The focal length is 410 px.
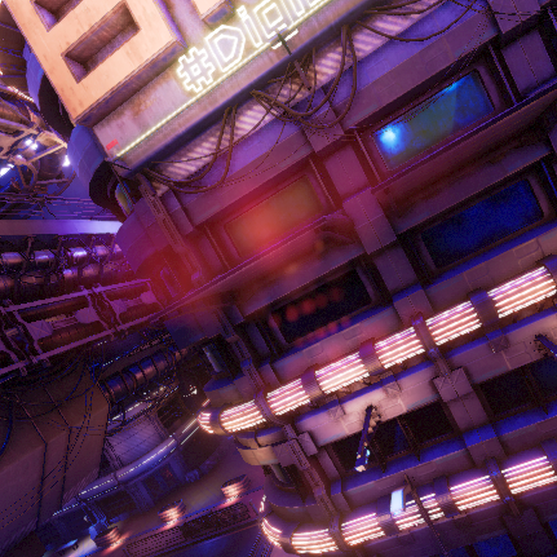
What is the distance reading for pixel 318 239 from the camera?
35.1 ft

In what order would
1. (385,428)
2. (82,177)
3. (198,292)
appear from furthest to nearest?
(82,177), (385,428), (198,292)

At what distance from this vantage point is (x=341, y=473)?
42.2 ft

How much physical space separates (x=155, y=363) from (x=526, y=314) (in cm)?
2618

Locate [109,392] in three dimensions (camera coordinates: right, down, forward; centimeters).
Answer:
(-1034, 715, 2599)

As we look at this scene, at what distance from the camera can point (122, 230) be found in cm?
1385

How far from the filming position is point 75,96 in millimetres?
11220

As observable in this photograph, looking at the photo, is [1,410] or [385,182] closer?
[385,182]

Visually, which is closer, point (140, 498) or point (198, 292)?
point (198, 292)

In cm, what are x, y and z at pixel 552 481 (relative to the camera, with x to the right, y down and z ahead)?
(724, 535, 981)

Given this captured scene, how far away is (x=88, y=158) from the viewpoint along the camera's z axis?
13565mm

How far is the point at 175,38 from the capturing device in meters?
10.3

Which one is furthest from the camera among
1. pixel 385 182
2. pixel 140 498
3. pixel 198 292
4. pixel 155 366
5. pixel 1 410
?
pixel 140 498

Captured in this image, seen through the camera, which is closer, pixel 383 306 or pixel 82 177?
pixel 383 306

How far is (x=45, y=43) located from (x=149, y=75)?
2593 mm

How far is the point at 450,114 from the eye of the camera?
36.0 ft

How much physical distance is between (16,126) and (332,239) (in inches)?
648

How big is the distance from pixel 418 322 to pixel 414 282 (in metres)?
1.53

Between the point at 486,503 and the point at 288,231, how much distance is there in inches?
394

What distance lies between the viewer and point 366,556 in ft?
40.1

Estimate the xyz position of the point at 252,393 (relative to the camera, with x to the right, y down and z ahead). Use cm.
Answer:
(-76, 358, 1253)

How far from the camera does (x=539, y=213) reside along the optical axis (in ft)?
34.7

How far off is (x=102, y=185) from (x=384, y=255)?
942 centimetres
